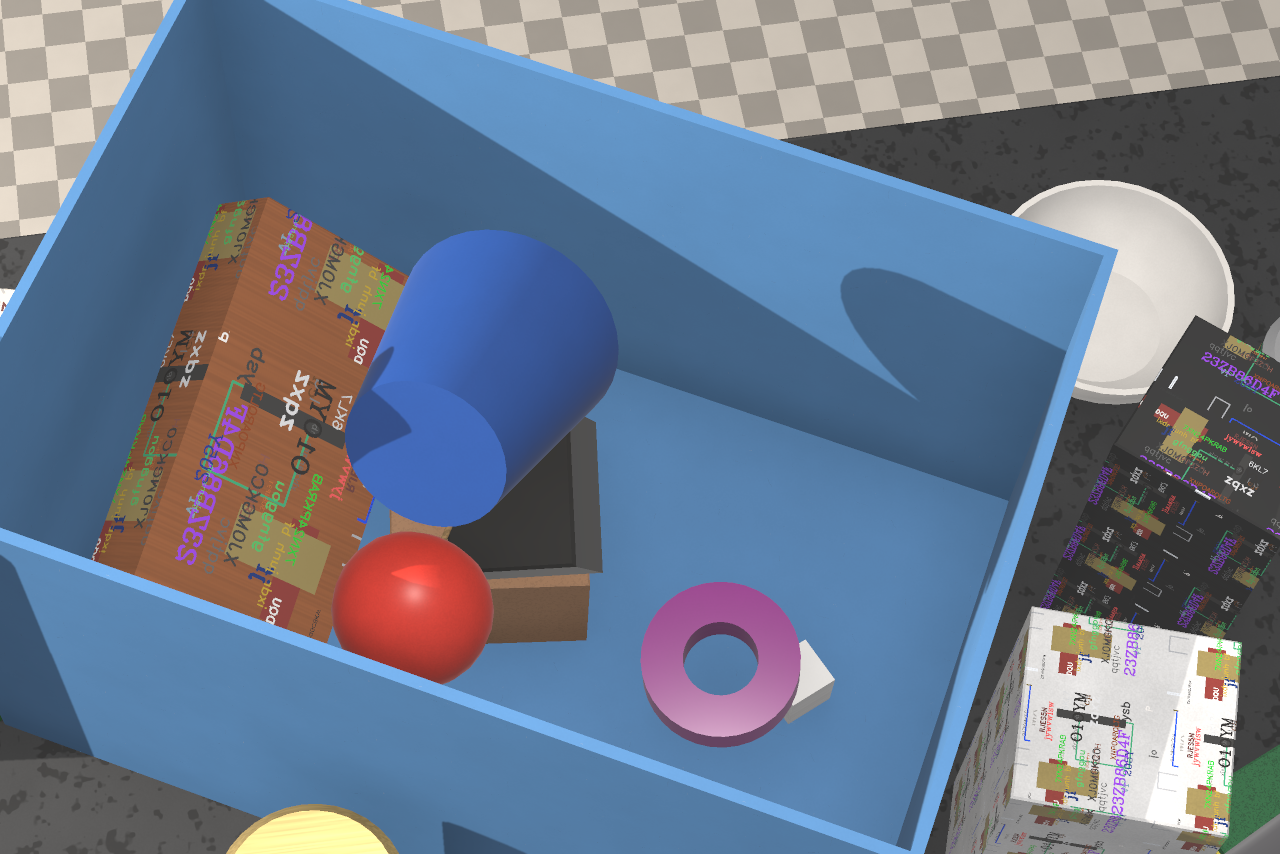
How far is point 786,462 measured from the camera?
1199mm

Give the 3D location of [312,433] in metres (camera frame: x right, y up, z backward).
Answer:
(-0.136, -0.003, -1.091)

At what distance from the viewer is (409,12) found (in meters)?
2.23

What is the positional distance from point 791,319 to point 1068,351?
0.13 meters

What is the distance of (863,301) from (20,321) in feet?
1.12

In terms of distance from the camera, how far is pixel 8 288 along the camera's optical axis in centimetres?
122.7

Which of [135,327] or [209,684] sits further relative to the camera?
[135,327]

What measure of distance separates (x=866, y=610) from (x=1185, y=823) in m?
0.26

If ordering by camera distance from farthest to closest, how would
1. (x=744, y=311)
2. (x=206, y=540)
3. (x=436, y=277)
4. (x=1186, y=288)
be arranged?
1. (x=1186, y=288)
2. (x=744, y=311)
3. (x=206, y=540)
4. (x=436, y=277)

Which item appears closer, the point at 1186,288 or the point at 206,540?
the point at 206,540

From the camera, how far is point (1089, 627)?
37.81 inches

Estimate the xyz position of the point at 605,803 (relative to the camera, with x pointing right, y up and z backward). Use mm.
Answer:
(-12, -135, -945)

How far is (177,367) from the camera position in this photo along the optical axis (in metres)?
1.08

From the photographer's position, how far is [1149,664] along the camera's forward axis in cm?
95.5

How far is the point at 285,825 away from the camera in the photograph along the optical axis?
3.282ft

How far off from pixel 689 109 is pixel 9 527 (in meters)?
1.23

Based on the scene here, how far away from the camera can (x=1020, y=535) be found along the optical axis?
947mm
